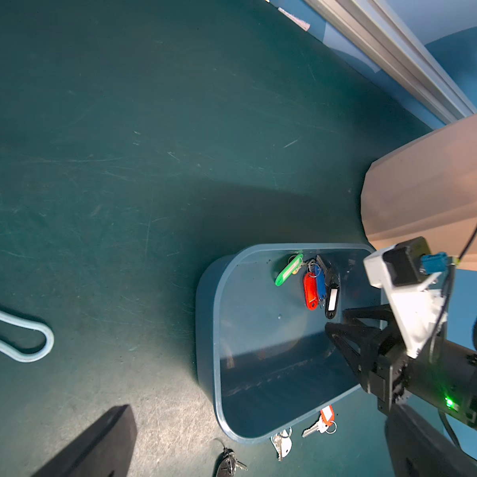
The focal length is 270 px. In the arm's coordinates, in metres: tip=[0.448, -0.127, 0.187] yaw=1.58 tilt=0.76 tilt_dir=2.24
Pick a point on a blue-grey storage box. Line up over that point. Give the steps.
Blue-grey storage box: at (272, 368)
Spot straight below the gripper: (142, 311)
Gap right in the image ≈ 0.143 m
Gap up in the image ≈ -0.085 m
Image right, in the arm's axes = (cos(yaw), sin(yaw)) = (cos(1.58), sin(1.58)) = (-0.009, 1.000)
Image up, in the arm's axes = (-sin(yaw), cos(yaw)) = (-1.000, -0.009)
Move = gap right * image right + gap up * image up = 0.143 * (-0.009, 1.000) + (-0.085) * (-1.000, -0.009) = (0.084, 0.144) m
New position = tip + move = (0.448, -0.127) + (0.084, 0.144) = (0.532, 0.017) m
Distance to move = sqrt(0.084^2 + 0.144^2) = 0.167 m
Already lined up (within 0.02 m)? 0.167 >= 0.02, so no
